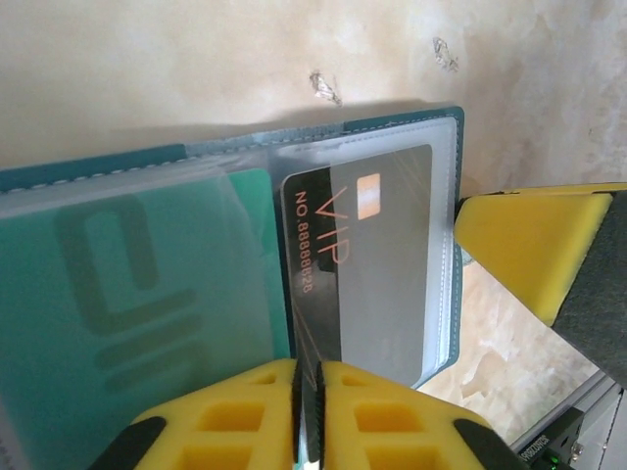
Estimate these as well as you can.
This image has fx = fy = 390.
Query: Suppose the black VIP card at (356, 215) gets towed away from the teal-green card at (142, 296). Which side of the black VIP card at (356, 215) is at the front, left or right?
Result: right
Query: If this were one lens of a stereo pair, which would show the larger disparity between left and right images: the teal-green card at (142, 296) or the black VIP card at (356, 215)?
Result: the teal-green card
Query: If this picture were rotated 90 degrees clockwise, which of the teal-green card at (142, 296) or the black VIP card at (356, 215) would be further left?
Result: the teal-green card
Query: If the teal-green card at (142, 296) is to end up where the black VIP card at (356, 215) is now, must it go right or left in the camera view?
Result: right
